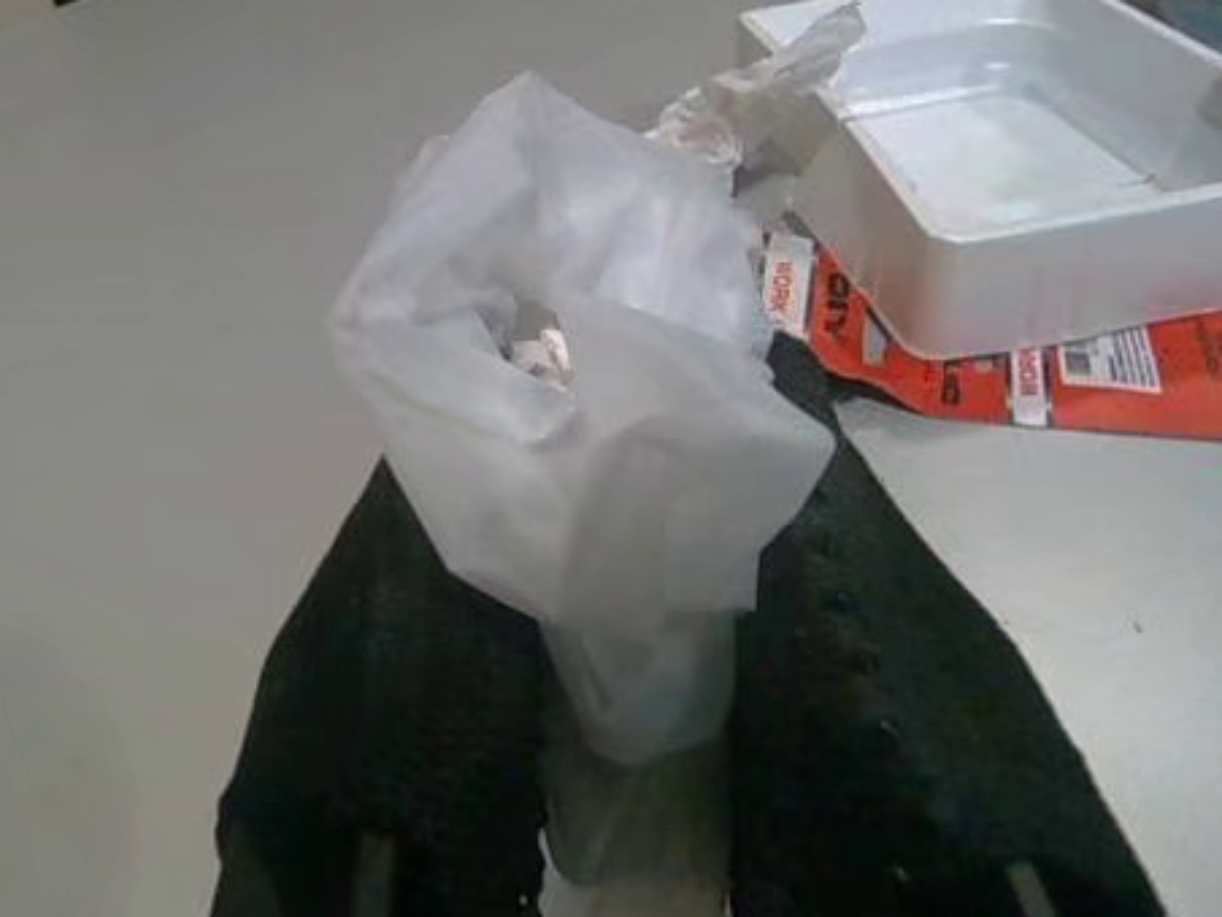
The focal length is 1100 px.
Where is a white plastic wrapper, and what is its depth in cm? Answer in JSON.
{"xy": [609, 490], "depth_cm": 6.2}
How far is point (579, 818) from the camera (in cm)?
7.3
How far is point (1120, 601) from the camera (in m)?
0.190
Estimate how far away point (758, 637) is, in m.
0.065
